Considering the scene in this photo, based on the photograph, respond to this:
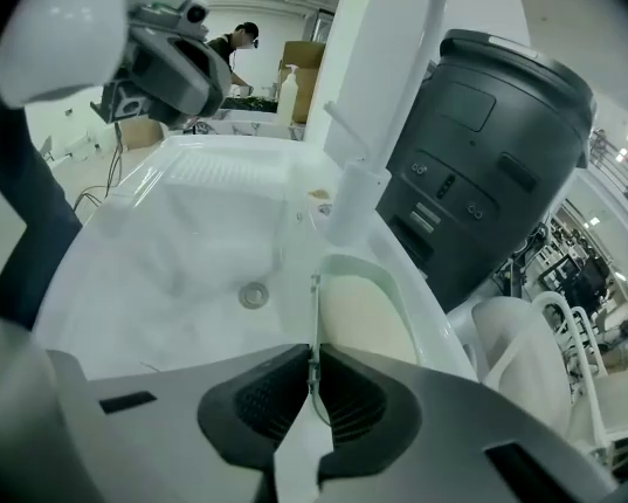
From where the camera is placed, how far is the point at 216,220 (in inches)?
15.31

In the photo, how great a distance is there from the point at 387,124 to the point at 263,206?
330mm

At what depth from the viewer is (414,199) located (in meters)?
0.556

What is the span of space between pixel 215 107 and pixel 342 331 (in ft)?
0.595

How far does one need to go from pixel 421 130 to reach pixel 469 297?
2.103 feet

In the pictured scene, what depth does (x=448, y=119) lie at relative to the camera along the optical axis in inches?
15.19

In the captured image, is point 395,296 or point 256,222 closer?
point 395,296

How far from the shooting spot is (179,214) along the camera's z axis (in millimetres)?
340

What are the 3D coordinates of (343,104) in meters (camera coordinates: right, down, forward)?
(0.081, -0.425, 0.423)

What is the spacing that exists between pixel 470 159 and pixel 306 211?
0.502 m

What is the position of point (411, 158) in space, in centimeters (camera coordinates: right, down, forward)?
(33.8, -33.1, 53.3)

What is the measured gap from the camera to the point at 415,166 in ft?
1.725

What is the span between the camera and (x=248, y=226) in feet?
1.362

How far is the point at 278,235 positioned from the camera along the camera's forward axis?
0.417 metres

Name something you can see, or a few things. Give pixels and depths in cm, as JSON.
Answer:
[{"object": "soap", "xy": [360, 310], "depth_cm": 12.4}]

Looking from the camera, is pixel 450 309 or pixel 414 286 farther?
pixel 450 309

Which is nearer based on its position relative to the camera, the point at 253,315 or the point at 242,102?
the point at 253,315

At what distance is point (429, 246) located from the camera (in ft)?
1.790
